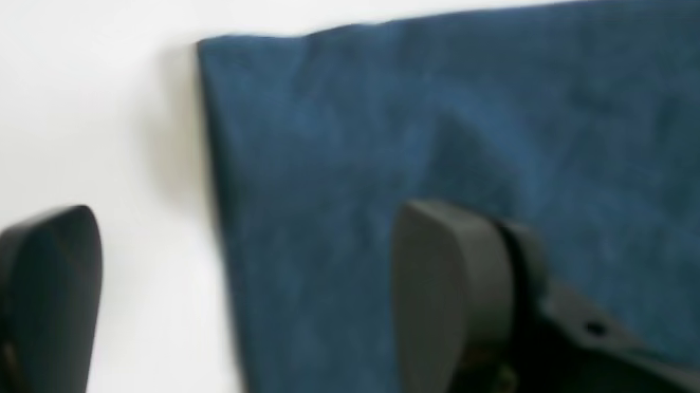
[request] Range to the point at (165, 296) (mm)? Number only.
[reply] 172
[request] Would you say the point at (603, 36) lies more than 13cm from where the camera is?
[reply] yes
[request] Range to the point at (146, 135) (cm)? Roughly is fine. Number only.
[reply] 18
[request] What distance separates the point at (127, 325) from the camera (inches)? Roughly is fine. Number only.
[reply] 7
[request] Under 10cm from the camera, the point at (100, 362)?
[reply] no
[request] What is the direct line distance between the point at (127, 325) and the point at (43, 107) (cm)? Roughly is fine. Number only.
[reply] 7
